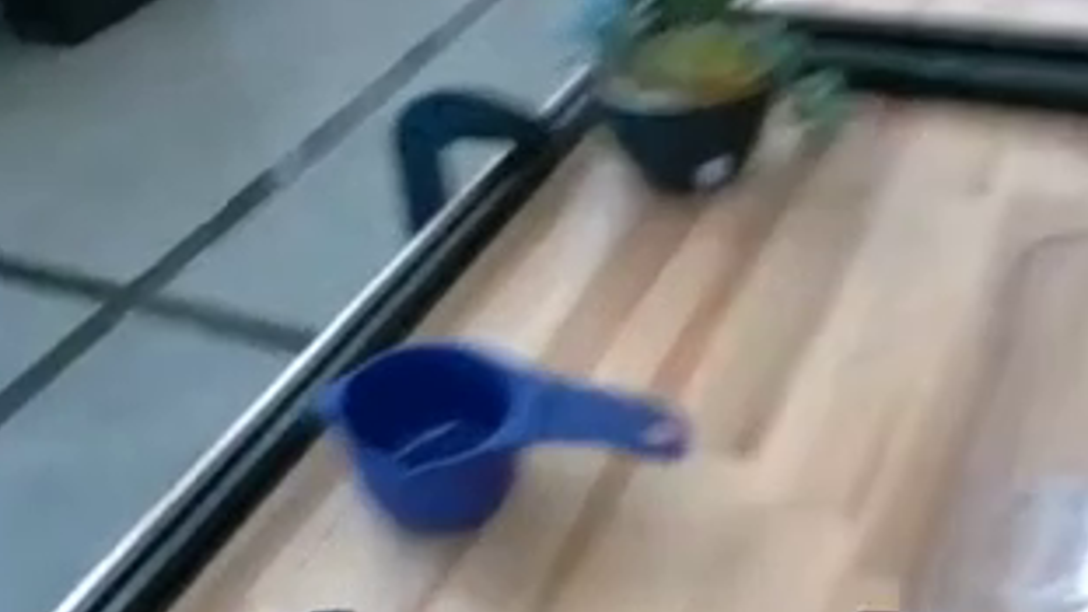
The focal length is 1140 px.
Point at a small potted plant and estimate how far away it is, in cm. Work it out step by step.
Location: (697, 64)
Endpoints: (613, 129), (759, 21)
Span in the image = sqrt((759 - 613)**2 + (129 - 21)**2) = 182 px
Real span ~ 9.5 cm
Distance = focal length * real span / span in the image = 1140 * 9.5 / 182 = 59.5 cm
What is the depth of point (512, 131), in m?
0.646
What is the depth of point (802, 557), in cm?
42.8
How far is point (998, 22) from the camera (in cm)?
71.7
